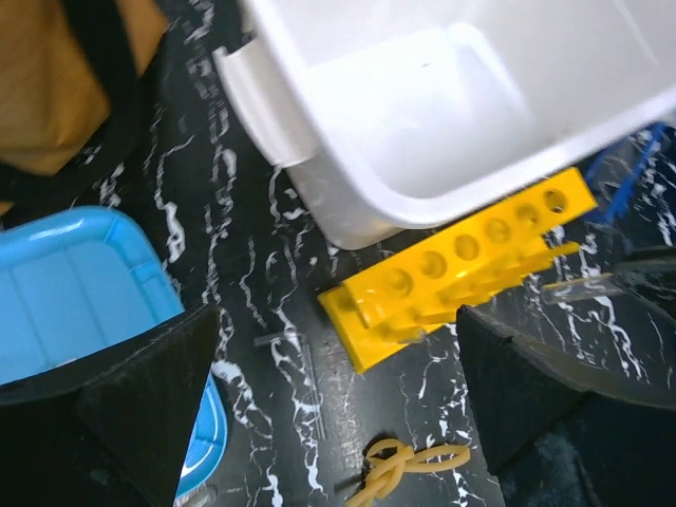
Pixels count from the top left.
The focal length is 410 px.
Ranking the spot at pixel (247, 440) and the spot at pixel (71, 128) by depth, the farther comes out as the spot at pixel (247, 440).
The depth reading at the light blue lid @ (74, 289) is 32.7 centimeters.
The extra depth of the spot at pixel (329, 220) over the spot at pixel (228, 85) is 10.1 centimeters.
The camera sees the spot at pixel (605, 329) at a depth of 43.0 centimeters.
